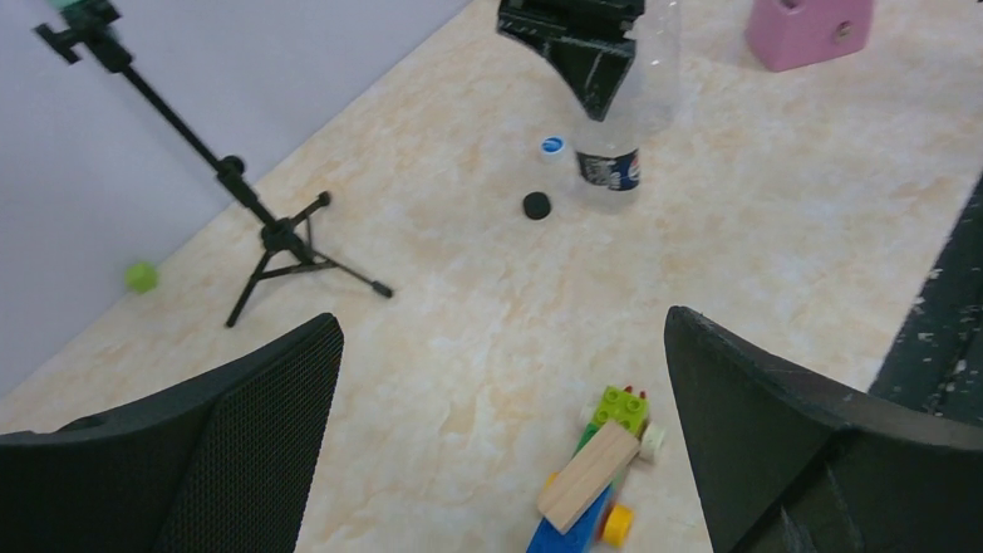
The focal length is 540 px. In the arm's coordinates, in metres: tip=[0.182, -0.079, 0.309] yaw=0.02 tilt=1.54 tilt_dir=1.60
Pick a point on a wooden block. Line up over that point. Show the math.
Wooden block: at (598, 471)
Where the gripper would land: (618, 529)
Error right in the picture ~ -0.005 m
Error up in the picture ~ 0.024 m
Picture right, in the arm's axes = (cos(yaw), sin(yaw)) = (cos(0.02), sin(0.02)) = (1.000, 0.020)
Picture up, in the arm's axes = (-sin(yaw), cos(yaw)) = (-0.020, 1.000)
Move = error right * picture right + error up * picture up = -0.005 * (1.000, 0.020) + 0.024 * (-0.020, 1.000) = (-0.005, 0.024) m
Target = tip + move = (0.182, -0.079) + (-0.005, 0.024) = (0.177, -0.055) m
Length of the move = sqrt((-0.005)**2 + 0.024**2) = 0.025 m
Lined up already (within 0.02 m)? 0.025 >= 0.02, so no
